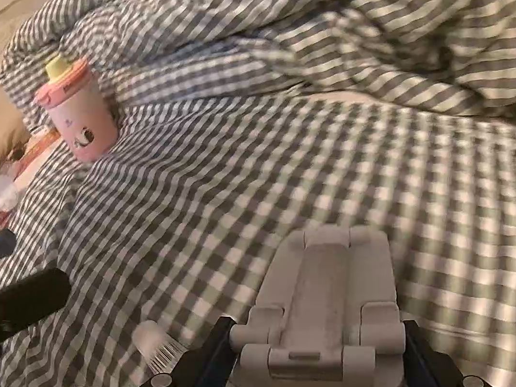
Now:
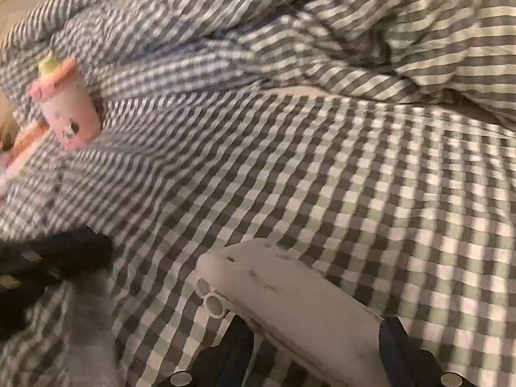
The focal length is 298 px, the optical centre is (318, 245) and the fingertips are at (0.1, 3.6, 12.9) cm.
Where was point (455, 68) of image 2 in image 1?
out of view
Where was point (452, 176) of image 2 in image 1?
out of view
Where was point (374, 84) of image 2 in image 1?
[433, 93]
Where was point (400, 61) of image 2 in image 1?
[463, 69]
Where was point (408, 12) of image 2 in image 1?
[475, 16]
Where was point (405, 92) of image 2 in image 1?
[466, 103]
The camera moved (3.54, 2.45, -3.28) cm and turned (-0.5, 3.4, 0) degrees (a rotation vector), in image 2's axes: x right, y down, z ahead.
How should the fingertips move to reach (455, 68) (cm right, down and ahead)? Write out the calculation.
Same point in image 1: out of view, so can't triangulate
Estimated depth ≈ 21.2 cm
Right of the camera ≈ 12.4 cm
Down from the camera ≈ -15.9 cm
Offset = (right, down, depth) - fingertips = (12.4, -15.9, 21.2) - (0.1, 3.6, 12.9) = (12.3, -19.5, 8.3) cm
Would the fingertips close on that exact spot? no
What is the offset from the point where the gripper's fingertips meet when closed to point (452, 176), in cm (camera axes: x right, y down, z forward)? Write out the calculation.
Same point in image 1: out of view, so can't triangulate
Estimated depth ≈ 21.8 cm
Right of the camera ≈ 10.8 cm
Down from the camera ≈ -5.6 cm
Offset = (right, down, depth) - fingertips = (10.8, -5.6, 21.8) - (0.1, 3.6, 12.9) = (10.7, -9.2, 8.9) cm
Would the fingertips close on that exact spot? no
